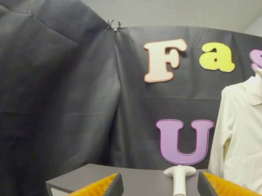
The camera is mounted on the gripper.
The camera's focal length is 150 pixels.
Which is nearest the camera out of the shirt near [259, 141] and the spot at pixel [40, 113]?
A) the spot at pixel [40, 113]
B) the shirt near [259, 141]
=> B)
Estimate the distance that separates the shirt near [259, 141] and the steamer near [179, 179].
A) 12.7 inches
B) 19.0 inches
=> A)
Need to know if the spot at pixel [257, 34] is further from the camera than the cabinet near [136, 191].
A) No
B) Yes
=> B)
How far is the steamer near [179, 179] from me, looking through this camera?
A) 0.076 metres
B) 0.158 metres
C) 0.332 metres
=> C)
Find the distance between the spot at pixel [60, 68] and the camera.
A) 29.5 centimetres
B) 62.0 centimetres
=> B)
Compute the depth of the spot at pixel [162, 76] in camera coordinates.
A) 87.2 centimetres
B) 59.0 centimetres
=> A)
